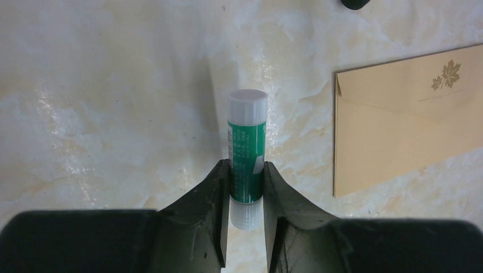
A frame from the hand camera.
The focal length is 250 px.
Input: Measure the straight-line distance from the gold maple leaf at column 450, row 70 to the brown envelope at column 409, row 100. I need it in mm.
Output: 47 mm or so.
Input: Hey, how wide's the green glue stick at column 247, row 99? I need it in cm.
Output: It's about 1.8 cm across.
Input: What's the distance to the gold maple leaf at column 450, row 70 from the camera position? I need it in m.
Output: Maybe 0.213 m.
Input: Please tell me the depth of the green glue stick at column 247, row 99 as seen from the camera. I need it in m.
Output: The camera is 0.112 m from the green glue stick at column 247, row 99.
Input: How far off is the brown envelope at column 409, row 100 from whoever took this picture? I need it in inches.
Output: Estimated at 8.2 in.
